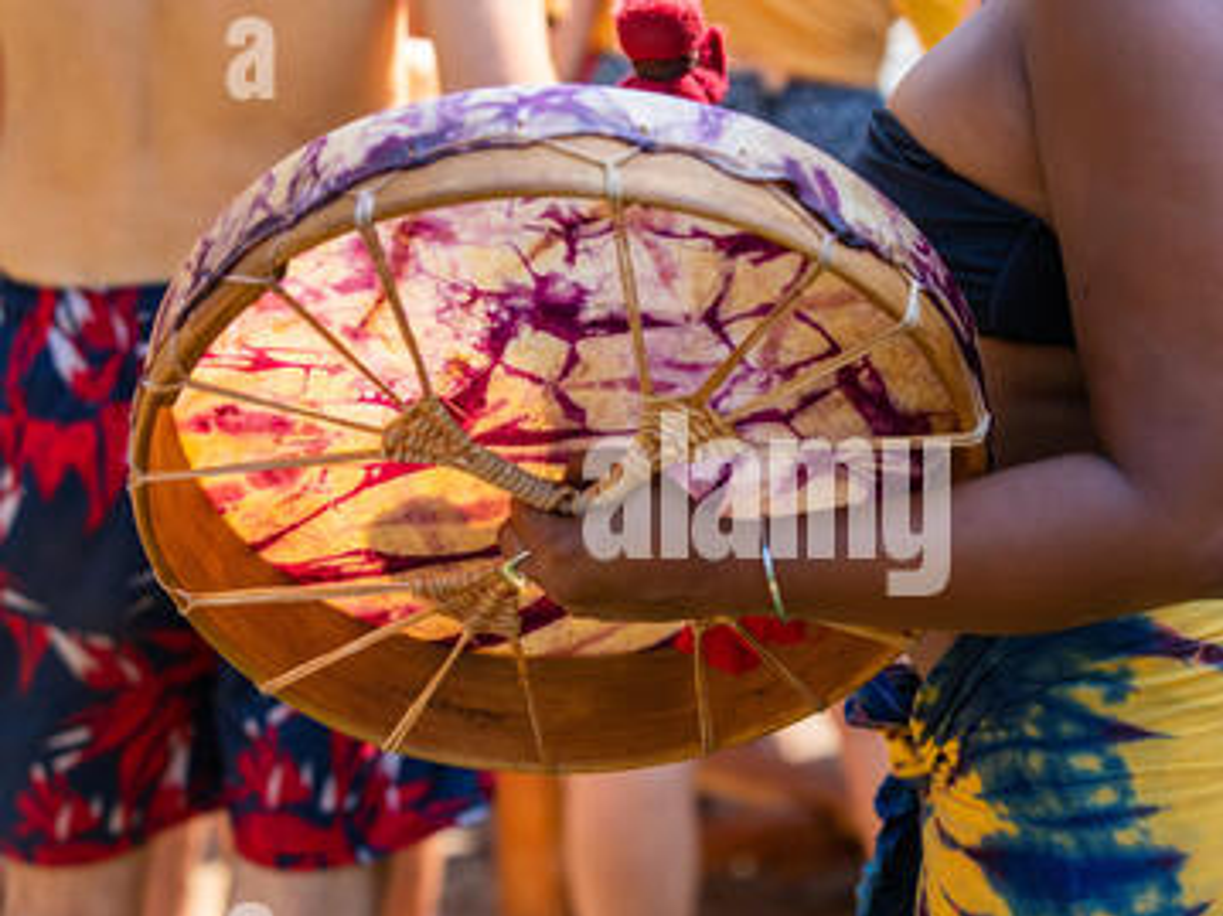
From the lens, pixel (x=260, y=791) is about 2.06 metres away.
From the lens, the drum rim is about 1.28 metres away.
From the lens, the drum skin at pixel (x=533, y=376) is about 1.52 metres away.
